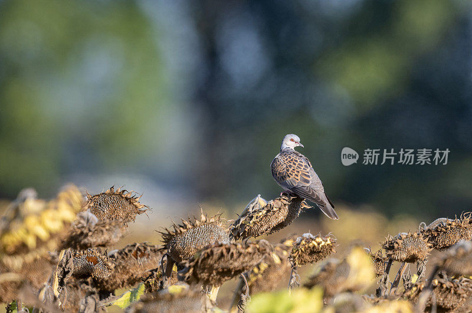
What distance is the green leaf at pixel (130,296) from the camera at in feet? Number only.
5.0
